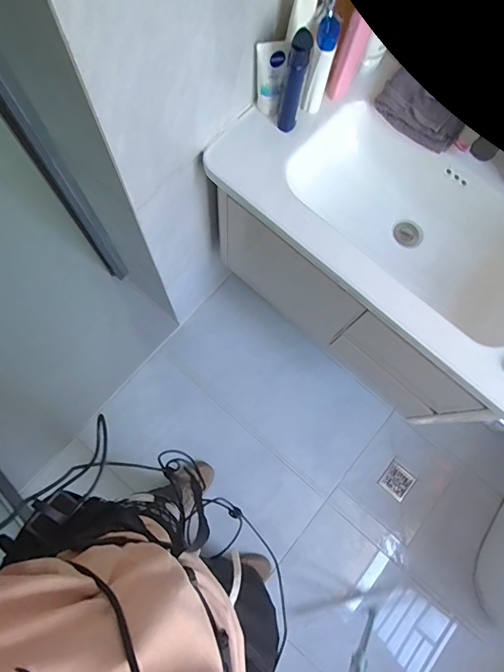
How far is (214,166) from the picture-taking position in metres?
0.811

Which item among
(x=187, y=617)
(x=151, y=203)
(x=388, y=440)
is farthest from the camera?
(x=388, y=440)

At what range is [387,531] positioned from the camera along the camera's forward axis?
1412 mm

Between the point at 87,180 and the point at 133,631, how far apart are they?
1093 millimetres

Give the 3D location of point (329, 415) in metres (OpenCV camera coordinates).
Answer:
(0.295, 0.302, 1.537)

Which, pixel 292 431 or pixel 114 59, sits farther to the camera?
pixel 292 431

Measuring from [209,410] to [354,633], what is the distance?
34.27 inches

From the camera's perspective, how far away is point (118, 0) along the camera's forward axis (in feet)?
1.471

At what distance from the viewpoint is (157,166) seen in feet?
2.326

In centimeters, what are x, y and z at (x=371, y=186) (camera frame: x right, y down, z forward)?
(26.4, -33.1, 89.5)

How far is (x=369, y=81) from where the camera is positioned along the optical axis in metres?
0.855

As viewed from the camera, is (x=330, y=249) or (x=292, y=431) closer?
(x=330, y=249)

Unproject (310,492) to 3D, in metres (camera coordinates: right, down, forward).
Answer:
(0.209, 0.562, 1.454)

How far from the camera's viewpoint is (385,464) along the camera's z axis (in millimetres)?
1476

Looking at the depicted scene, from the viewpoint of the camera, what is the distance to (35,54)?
72.6cm

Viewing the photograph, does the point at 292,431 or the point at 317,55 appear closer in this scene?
the point at 317,55

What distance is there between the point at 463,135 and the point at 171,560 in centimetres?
92.5

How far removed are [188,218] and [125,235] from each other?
1.797ft

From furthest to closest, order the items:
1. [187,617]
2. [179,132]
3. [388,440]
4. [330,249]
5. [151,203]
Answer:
[388,440] > [330,249] > [151,203] > [179,132] > [187,617]

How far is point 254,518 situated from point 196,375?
22.18 inches

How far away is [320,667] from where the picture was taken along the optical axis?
1255mm

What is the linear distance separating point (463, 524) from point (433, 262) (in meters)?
1.031

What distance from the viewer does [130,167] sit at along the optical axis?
2.149ft
